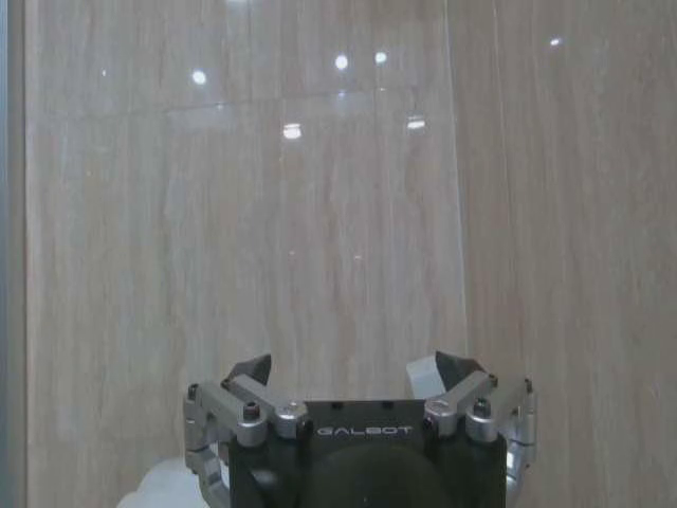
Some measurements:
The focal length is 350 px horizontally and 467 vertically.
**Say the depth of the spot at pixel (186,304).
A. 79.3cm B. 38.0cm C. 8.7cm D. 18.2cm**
A

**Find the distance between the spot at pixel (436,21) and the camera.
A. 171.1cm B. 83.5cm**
B

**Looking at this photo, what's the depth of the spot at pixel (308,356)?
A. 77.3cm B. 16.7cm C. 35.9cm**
A

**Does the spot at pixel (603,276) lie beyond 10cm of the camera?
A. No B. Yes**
B

